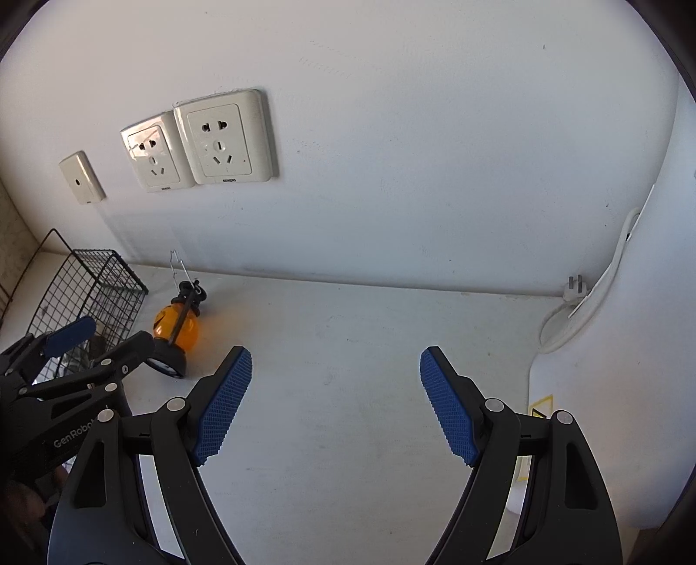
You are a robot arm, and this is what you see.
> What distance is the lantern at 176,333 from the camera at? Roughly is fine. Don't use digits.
twenty-three centimetres
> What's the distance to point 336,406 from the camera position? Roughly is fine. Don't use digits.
twenty-three centimetres
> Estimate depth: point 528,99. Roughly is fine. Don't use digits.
twelve centimetres
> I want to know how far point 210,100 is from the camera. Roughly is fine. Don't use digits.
sixteen centimetres
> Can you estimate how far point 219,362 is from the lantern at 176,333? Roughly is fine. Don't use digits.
six centimetres
